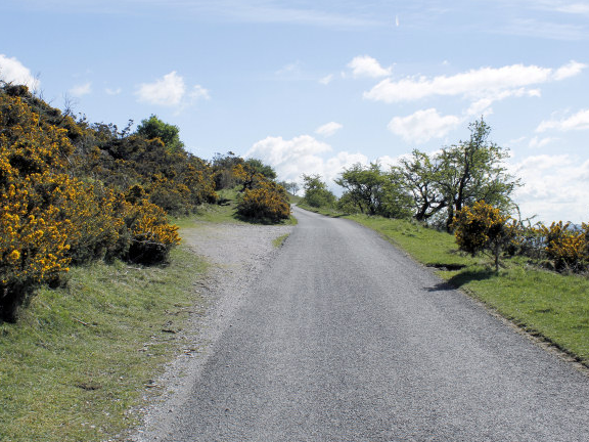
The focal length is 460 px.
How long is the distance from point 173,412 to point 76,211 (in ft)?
18.6

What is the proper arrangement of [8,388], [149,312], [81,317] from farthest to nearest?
[149,312] → [81,317] → [8,388]

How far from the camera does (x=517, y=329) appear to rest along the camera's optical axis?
26.9 ft

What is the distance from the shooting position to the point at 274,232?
25317mm

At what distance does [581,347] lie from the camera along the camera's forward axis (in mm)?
7020

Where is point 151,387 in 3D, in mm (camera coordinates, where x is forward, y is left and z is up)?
(5652, 1766, -2048)

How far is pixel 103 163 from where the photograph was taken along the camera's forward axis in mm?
20436

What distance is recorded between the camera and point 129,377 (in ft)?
19.3

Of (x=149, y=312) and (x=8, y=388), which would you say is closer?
(x=8, y=388)

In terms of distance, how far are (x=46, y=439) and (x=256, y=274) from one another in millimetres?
9365

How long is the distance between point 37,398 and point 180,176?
23.7 meters

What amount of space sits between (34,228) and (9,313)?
122 cm

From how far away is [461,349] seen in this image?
7106 mm

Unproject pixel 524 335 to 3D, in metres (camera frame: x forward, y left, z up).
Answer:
(7.91, -3.70, -1.84)

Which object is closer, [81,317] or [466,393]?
[466,393]

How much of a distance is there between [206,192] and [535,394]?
27501 mm

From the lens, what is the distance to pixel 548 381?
5.93 m

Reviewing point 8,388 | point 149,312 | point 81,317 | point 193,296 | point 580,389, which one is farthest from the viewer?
point 193,296

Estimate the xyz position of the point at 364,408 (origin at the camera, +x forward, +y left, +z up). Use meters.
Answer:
(5.09, -0.73, -2.00)

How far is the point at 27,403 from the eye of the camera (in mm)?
4694

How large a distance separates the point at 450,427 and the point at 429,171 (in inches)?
1421

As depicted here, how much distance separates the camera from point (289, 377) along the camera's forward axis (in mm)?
5941

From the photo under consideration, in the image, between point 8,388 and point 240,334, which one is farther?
point 240,334
